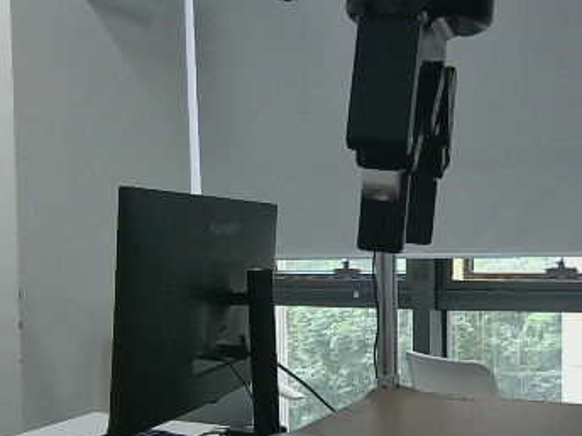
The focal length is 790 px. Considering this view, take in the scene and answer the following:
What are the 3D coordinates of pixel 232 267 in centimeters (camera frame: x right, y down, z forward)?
(-9.2, 8.0, 125.9)

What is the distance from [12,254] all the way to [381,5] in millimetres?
2063

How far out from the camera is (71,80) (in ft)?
8.084

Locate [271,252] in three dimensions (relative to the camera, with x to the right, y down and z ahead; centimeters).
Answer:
(-3.4, 6.2, 141.1)

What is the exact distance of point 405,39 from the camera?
0.345 meters

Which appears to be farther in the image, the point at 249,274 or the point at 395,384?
the point at 395,384

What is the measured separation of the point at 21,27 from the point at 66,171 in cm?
41.6

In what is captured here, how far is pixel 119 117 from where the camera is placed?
2.644 metres

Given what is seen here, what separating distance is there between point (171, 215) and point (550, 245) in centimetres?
170.4

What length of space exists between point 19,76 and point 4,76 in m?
0.040

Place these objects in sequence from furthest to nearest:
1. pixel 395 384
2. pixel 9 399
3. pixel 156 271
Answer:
pixel 9 399 → pixel 395 384 → pixel 156 271

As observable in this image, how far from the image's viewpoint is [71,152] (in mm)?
2448

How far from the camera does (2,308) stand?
226.8cm

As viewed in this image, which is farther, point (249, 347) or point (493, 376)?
point (493, 376)

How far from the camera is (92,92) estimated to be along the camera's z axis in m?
2.541

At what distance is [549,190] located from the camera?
2.465 meters

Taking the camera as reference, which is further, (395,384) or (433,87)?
(395,384)

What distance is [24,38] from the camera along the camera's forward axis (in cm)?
231.3

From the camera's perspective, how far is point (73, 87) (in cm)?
247.0

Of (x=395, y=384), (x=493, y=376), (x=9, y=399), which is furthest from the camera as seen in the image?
(x=9, y=399)

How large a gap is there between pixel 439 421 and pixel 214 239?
1.420ft

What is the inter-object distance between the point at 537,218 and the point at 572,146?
9.98 inches

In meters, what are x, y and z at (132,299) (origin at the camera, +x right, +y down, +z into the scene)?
(-0.195, 0.103, 0.992)
